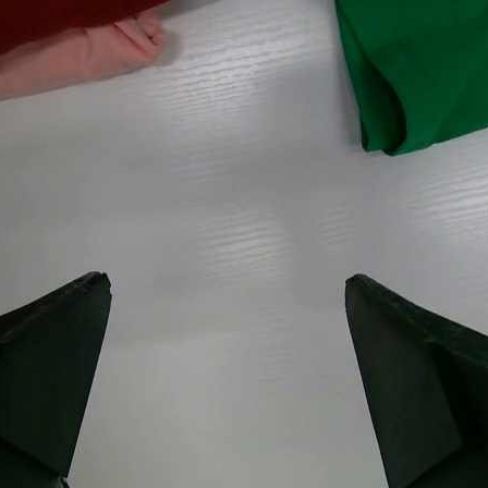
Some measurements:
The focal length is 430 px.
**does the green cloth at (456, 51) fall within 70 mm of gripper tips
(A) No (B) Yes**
(A)

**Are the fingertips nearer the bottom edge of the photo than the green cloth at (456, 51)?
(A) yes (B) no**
(A)

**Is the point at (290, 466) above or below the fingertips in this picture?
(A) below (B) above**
(A)

